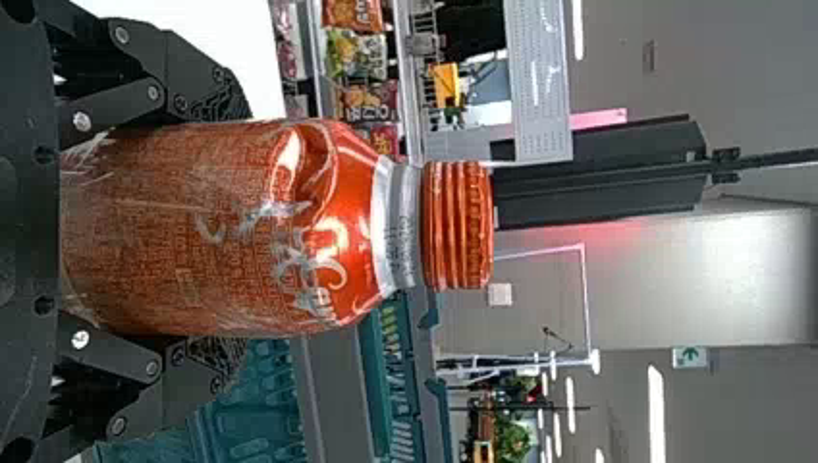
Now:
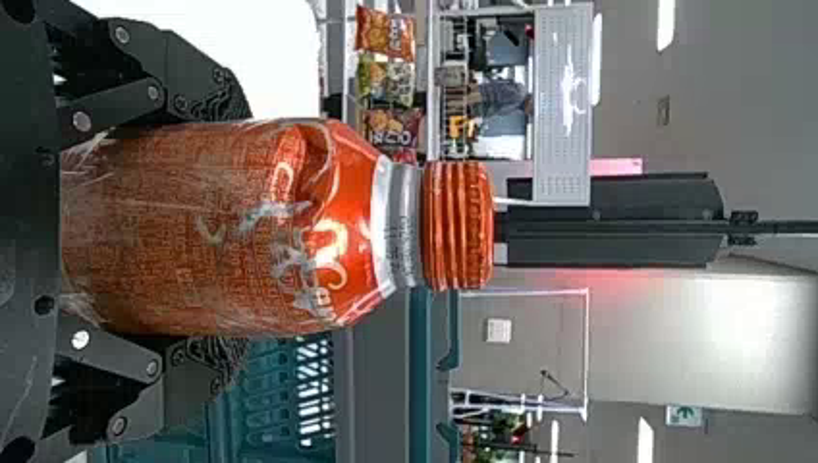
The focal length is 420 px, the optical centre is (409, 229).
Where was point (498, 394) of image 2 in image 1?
[507, 355]
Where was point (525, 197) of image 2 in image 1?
[509, 158]
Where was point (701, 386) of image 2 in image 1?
[700, 326]
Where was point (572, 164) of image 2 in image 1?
[552, 122]
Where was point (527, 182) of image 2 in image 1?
[509, 143]
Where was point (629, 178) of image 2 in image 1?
[613, 128]
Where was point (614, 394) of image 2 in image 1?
[616, 343]
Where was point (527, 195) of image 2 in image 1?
[511, 156]
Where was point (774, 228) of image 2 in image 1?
[757, 162]
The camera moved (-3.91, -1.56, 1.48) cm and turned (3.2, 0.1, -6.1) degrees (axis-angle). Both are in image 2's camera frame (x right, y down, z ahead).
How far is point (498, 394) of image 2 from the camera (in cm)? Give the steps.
Match in image 1: (507, 355)
Lens distortion: small
Corrected for the turn = (507, 355) rotated by (-3.2, -0.1, 6.1) degrees = (493, 391)
Shift in x = 493 - 498 = -5 px, too small to triangulate
Estimated depth ≈ 222.0 cm
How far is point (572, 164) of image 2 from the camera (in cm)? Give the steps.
Match in image 1: (552, 122)
Lens distortion: small
Corrected for the turn = (552, 122) rotated by (-3.2, -0.1, 6.1) degrees = (559, 162)
Shift in x = 559 - 572 = -13 px
Pixels from centre = 559 - 409 = 150 px
Depth = (focal length · move right - pixels from centre · move ahead) / shift = (420 · (-3.91) - 150 · 1.48) / (-13) = (-1642.2 - 222) / (-13) = -1864.2 / (-13) = 143.4 cm
